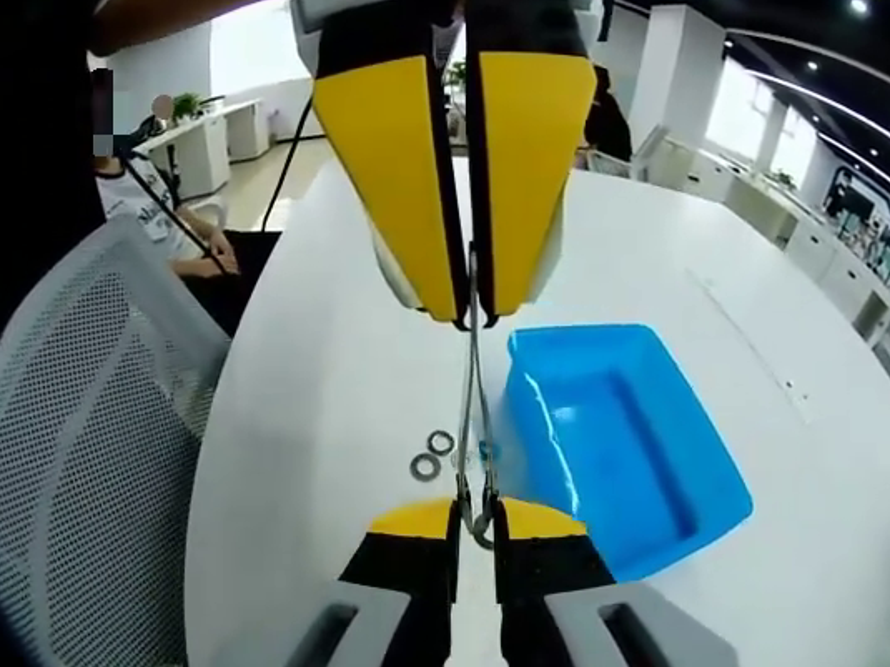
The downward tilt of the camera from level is 43°.
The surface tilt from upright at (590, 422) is 89°.
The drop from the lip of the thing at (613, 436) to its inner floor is 5.1 cm.
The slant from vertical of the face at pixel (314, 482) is 90°.
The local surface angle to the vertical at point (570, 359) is 3°.
